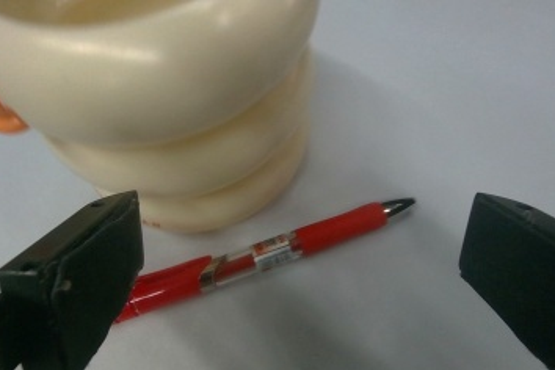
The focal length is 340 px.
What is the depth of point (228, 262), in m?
0.137
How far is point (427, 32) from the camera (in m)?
0.201
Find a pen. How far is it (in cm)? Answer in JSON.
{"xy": [174, 284], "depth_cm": 13.3}
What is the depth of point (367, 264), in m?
0.142
